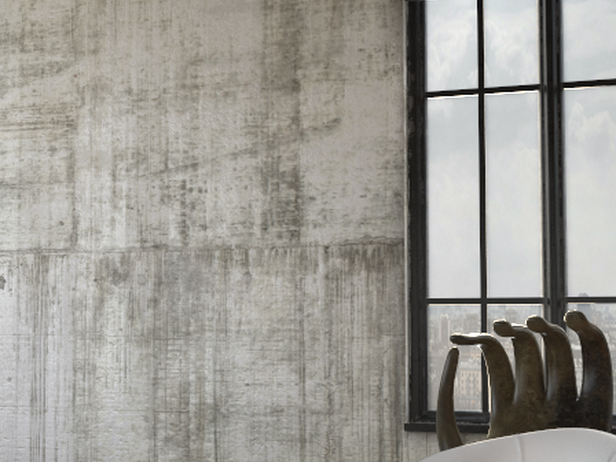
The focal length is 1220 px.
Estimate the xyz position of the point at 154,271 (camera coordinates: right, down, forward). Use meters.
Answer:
(-0.81, 0.21, 6.41)

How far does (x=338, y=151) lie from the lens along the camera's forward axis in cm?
619

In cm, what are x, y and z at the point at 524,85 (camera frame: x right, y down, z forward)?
(105, -71, 606)

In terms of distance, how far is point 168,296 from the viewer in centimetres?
637

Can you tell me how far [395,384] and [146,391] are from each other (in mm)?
1326

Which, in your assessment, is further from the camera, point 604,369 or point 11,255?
point 11,255

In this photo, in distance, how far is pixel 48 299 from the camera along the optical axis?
6569 millimetres

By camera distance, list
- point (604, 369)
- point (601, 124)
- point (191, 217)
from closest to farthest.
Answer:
point (604, 369) < point (601, 124) < point (191, 217)

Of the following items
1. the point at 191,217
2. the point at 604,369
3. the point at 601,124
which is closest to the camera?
the point at 604,369

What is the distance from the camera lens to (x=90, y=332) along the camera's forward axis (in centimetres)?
648

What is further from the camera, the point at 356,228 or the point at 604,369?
the point at 356,228

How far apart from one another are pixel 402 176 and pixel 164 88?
1.39 metres

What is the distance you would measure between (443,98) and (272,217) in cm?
104

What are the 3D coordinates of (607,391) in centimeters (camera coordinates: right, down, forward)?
(126, 68, 524)

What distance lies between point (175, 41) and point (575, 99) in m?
2.09

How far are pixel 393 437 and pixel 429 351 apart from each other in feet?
1.52

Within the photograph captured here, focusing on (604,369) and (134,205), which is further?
(134,205)

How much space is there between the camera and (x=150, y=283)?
641 centimetres

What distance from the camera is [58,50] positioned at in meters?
6.70

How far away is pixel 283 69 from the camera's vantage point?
6.32m

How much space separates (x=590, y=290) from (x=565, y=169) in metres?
0.59

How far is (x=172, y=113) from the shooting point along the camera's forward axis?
21.2ft

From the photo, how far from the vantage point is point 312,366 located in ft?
20.1
